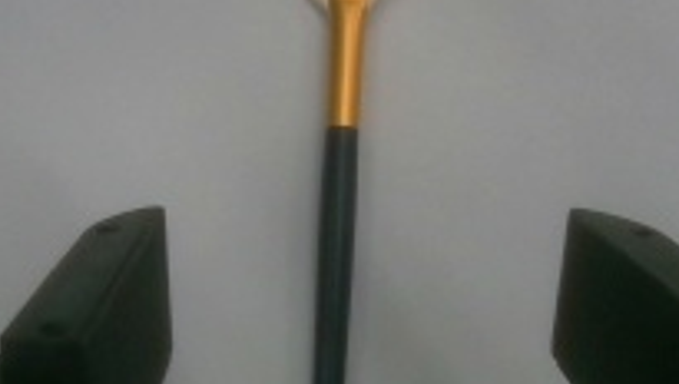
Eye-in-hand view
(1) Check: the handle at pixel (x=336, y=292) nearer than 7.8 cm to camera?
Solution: No
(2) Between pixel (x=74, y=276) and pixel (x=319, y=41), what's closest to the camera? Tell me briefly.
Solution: Looks like pixel (x=74, y=276).
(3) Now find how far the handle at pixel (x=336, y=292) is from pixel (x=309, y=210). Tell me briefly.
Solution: About 2.0 cm apart.
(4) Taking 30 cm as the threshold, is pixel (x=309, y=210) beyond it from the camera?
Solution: No
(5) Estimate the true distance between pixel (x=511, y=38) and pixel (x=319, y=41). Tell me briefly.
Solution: Looks like 4.6 cm.
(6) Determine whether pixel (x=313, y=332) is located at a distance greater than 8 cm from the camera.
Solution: Yes
